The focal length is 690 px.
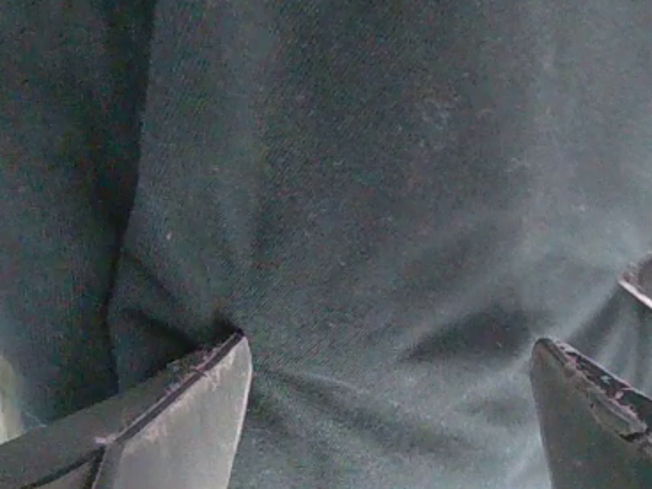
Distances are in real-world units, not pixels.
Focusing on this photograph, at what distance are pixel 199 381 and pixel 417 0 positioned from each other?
0.077 m

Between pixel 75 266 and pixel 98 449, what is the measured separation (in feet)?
0.158

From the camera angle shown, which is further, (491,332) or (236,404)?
(491,332)

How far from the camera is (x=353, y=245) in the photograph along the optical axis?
14.1 centimetres

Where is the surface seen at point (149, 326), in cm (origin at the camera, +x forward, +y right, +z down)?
(13.4, -3.3, 1.6)

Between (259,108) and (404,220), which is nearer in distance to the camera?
(259,108)

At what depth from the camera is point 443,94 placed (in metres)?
0.135

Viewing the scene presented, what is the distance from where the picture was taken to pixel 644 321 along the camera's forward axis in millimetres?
196

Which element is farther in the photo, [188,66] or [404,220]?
[404,220]

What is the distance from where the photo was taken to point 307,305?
5.61 inches

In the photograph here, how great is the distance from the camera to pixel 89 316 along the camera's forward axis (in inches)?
5.13

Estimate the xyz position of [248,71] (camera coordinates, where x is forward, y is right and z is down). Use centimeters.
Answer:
(11.9, -1.3, -2.9)

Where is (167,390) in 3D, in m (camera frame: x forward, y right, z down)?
(0.108, -0.024, 0.023)

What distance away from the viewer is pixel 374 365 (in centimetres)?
15.7

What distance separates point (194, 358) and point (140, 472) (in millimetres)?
35

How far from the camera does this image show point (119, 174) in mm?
124

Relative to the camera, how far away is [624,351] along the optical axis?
19.8 centimetres

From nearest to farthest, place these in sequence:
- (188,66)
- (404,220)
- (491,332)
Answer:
(188,66), (404,220), (491,332)

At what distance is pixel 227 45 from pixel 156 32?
0.036 ft

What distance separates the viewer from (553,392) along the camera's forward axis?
12.2 centimetres

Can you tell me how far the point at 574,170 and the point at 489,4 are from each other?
51 mm

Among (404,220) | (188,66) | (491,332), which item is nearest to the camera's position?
(188,66)
